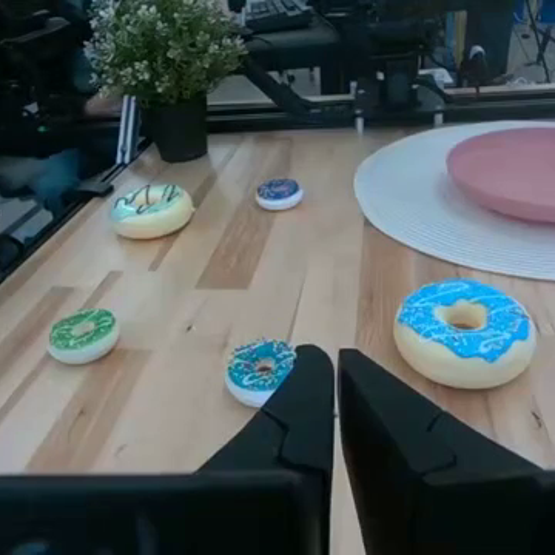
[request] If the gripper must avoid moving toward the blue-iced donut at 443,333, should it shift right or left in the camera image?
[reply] left
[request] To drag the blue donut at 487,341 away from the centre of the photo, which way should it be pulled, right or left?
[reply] right
